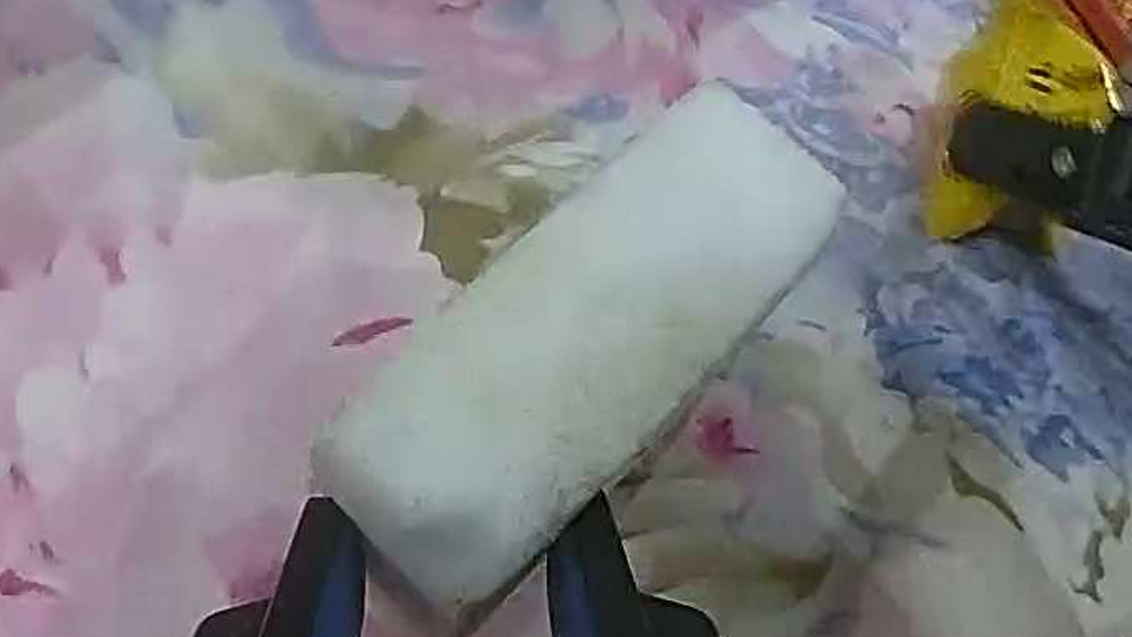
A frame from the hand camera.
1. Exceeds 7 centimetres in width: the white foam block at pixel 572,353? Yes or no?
no
